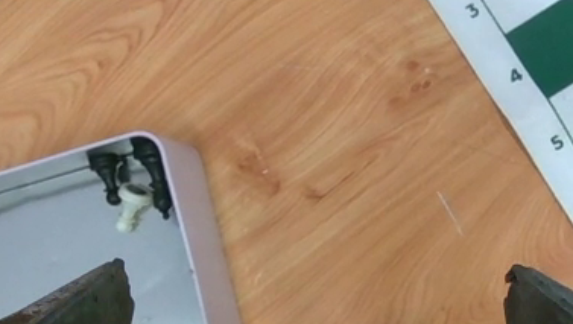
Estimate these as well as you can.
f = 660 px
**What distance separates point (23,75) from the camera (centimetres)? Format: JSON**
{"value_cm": 35.7}

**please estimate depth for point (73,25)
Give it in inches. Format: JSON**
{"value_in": 13.9}

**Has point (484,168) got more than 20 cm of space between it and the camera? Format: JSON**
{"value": true}

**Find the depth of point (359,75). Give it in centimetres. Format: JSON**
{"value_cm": 32.1}

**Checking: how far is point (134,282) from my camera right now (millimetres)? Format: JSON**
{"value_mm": 335}

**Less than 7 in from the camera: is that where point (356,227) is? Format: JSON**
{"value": false}

